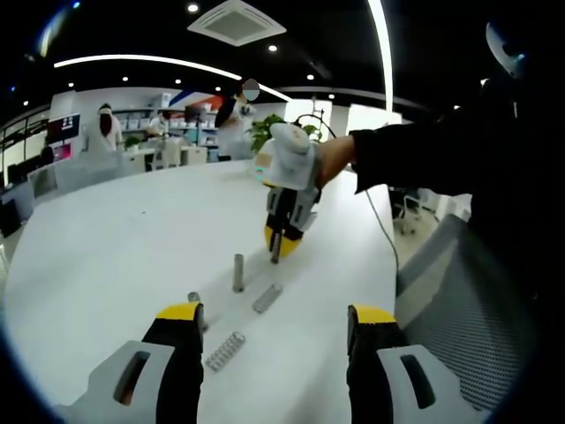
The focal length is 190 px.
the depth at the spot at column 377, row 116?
388.9 cm.
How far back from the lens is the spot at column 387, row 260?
36.1 cm.
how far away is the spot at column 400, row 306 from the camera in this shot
25.0 cm.
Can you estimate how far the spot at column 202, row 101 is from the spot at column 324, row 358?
561.4 cm.
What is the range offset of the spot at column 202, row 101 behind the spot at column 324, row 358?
390.1 cm.
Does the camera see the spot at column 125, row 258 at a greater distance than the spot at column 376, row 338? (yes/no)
Yes.
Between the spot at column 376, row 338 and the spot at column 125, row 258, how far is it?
36.9 cm.
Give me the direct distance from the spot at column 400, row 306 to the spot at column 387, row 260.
13.0 cm.
